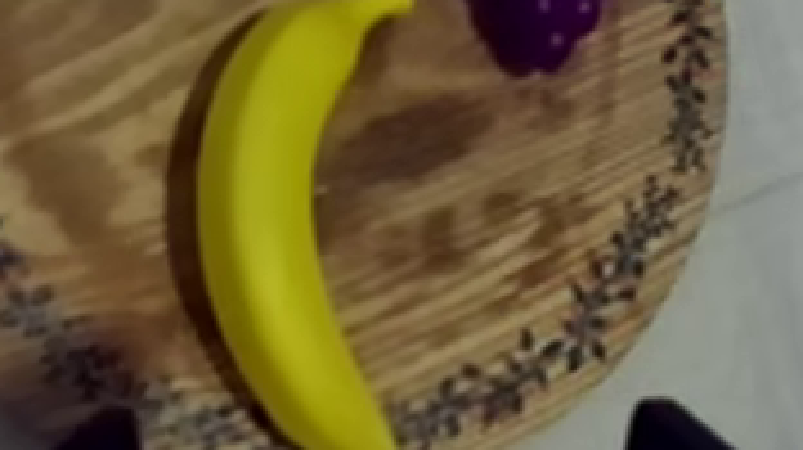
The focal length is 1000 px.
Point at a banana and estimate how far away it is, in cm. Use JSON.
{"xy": [294, 60], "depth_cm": 28.8}
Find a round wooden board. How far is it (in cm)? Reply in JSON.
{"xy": [32, 19], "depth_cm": 28.5}
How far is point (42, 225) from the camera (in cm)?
28.6
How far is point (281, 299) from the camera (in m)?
0.28
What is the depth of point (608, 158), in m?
0.36
